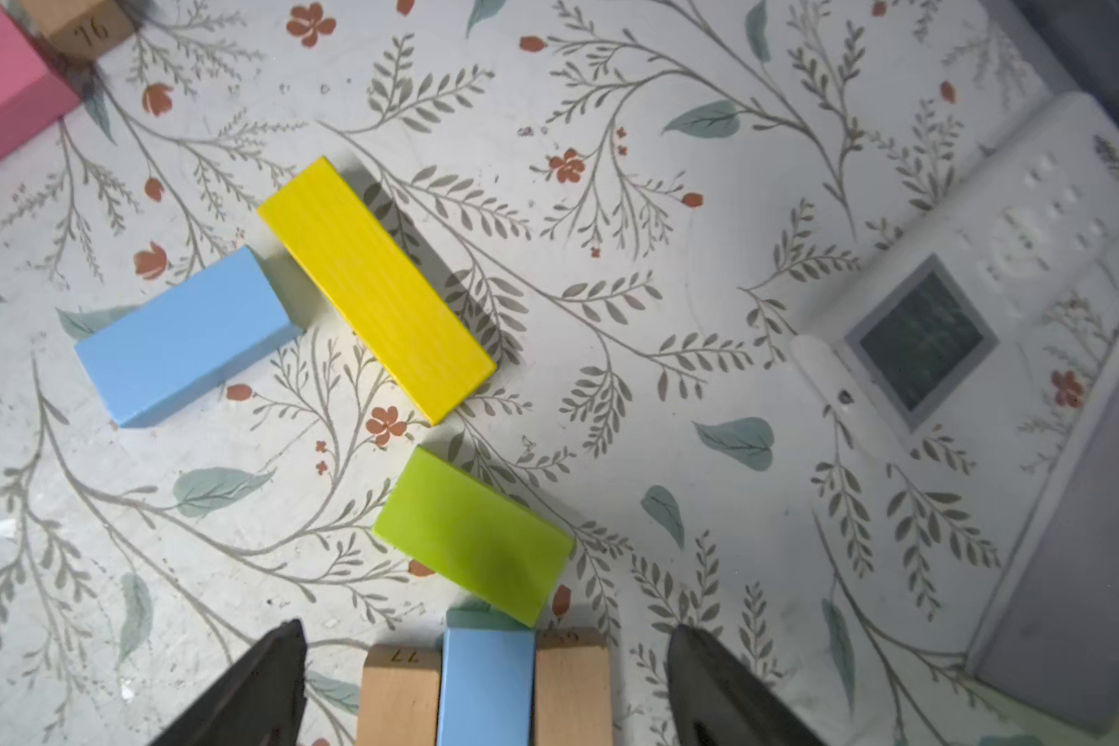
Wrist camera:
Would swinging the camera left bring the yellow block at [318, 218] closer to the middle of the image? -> Yes
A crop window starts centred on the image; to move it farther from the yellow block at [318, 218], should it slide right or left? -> Right
